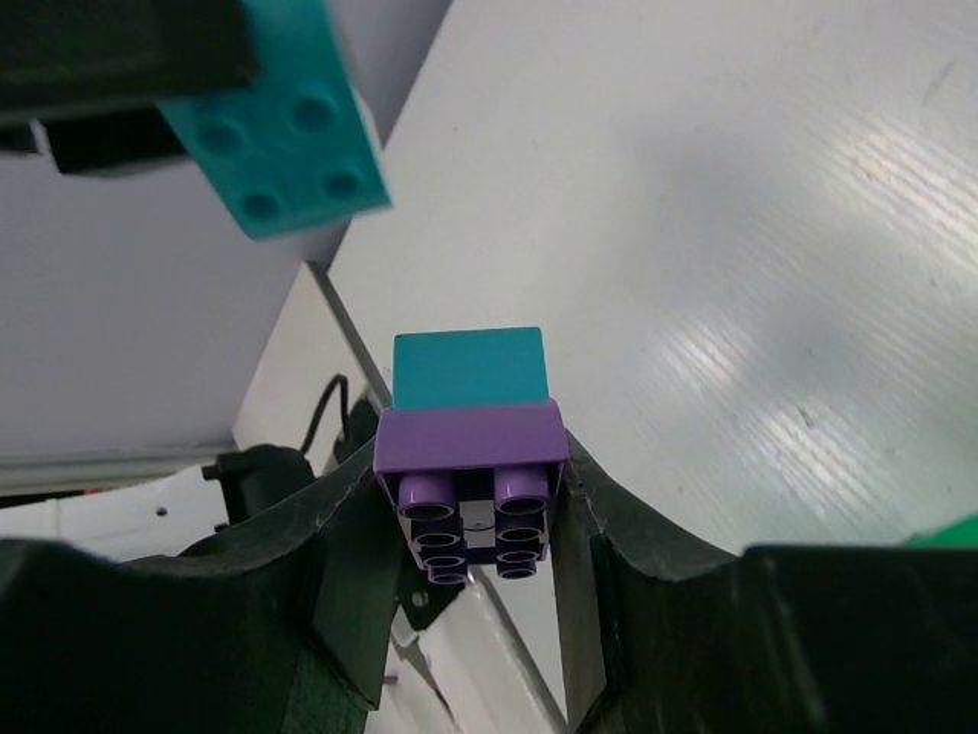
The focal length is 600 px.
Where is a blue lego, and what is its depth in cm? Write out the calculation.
Location: (283, 149)
Edges: (184, 146), (352, 89)
Size in the image = sqrt((352 - 184)**2 + (146 - 89)**2) = 177 px
True size ~ 3.0 cm
Depth = focal length * true size / size in the image = 600 * 3.0 / 177 = 10.2 cm
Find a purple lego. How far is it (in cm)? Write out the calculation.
Location: (469, 474)
Edges: (391, 497), (555, 489)
Size in the image = sqrt((555 - 391)**2 + (497 - 489)**2) = 164 px
True size ~ 3.0 cm
Depth = focal length * true size / size in the image = 600 * 3.0 / 164 = 11.0 cm
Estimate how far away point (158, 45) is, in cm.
8.5
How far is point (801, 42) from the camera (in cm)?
28.9
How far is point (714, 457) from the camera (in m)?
0.313
